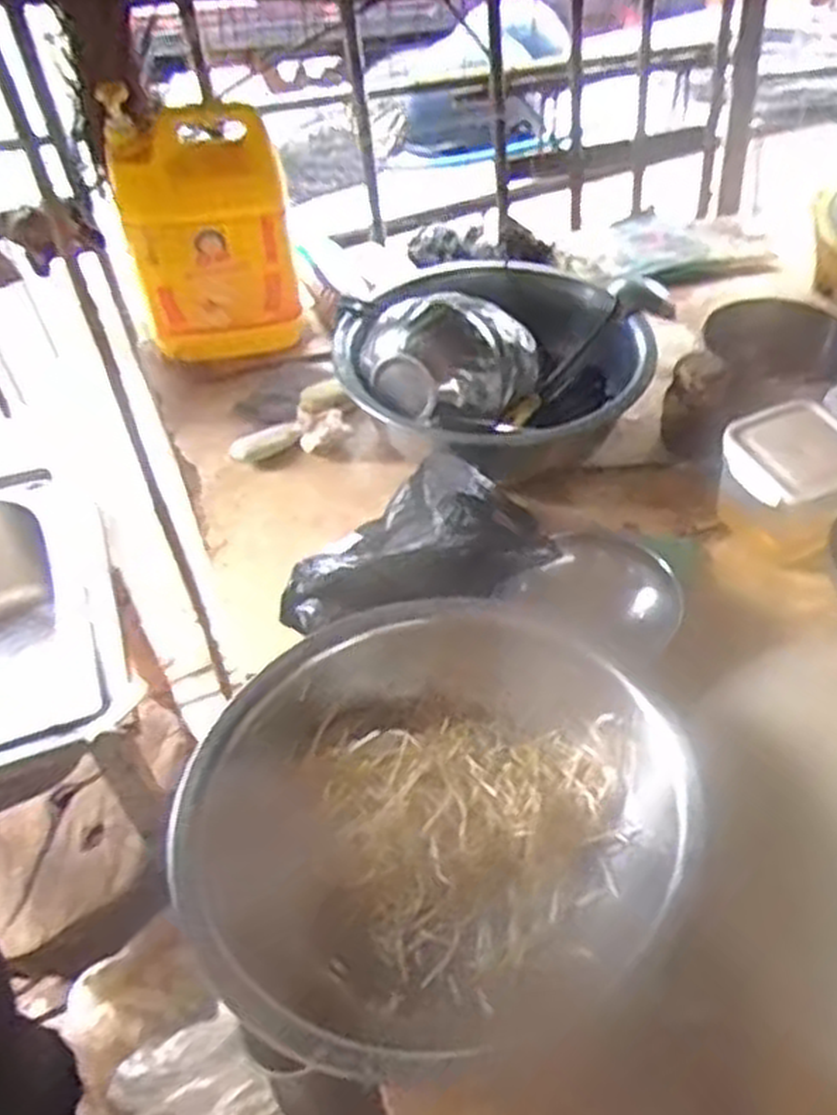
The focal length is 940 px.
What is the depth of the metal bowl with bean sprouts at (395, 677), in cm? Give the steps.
Edges: (168, 842), (700, 842)
Actual size ≈ 41.5 cm
Apparent size = 700 - 168 = 532 px
Distance from the camera = focal length * actual size / apparent size = 940 * 41.5 / 532 = 73.3 cm
